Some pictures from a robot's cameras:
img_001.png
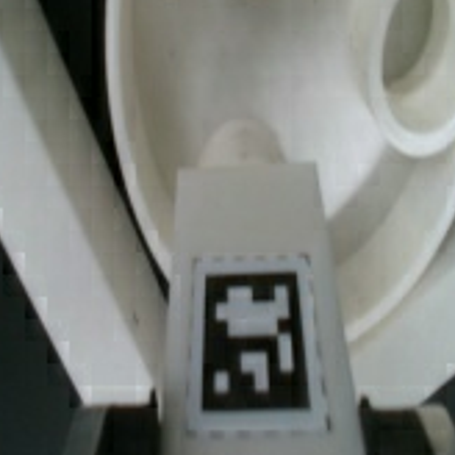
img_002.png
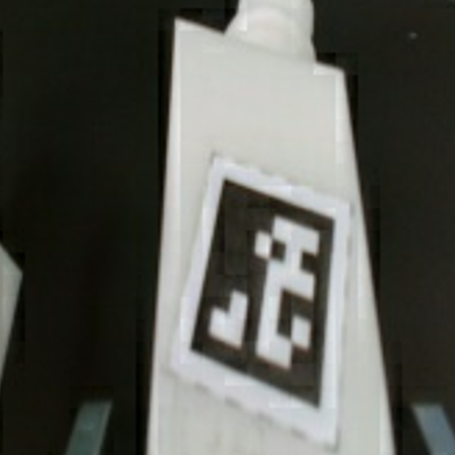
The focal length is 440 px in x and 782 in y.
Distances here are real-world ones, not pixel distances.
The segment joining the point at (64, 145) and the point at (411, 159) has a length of 100 mm.
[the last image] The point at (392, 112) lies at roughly 132 mm from the camera.
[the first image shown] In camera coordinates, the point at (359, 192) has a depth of 151 mm.
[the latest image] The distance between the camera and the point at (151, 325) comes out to 107 mm.
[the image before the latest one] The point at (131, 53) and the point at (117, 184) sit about 26 mm from each other.
